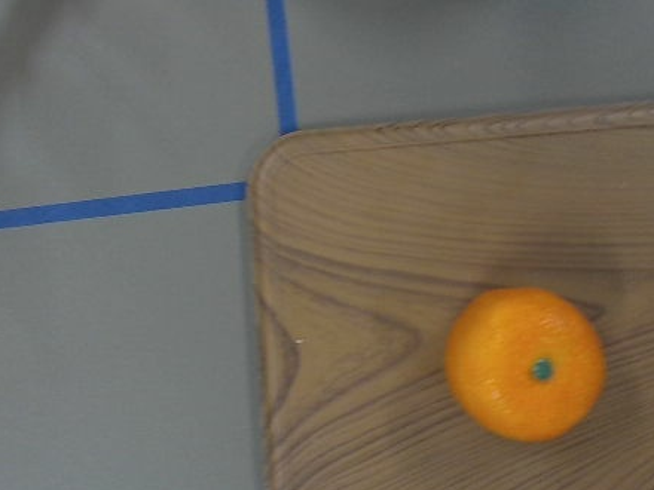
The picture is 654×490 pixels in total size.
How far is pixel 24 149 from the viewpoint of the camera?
14.86 inches

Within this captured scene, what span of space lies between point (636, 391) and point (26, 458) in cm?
32.5

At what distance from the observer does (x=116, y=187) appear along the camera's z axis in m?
0.38

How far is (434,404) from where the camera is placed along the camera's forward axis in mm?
368

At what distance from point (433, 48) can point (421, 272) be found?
0.408ft

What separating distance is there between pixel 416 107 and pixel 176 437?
0.22 m

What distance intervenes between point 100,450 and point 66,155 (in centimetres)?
16.3

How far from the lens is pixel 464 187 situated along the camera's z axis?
0.37 metres

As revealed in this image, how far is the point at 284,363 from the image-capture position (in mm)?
368

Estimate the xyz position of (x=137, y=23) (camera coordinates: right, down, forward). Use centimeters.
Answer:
(-10.6, -12.5, 37.9)

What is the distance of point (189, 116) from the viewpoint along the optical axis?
0.38m

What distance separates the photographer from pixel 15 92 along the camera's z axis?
1.240 feet

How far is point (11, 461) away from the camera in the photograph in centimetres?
37.4

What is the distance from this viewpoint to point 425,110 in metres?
0.38

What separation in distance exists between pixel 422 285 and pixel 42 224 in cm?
21.0

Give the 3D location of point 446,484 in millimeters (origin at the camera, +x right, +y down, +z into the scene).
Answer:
(62, 125, 368)

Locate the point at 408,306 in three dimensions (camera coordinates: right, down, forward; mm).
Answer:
(43, 32, 368)

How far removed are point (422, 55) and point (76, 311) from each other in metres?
0.24
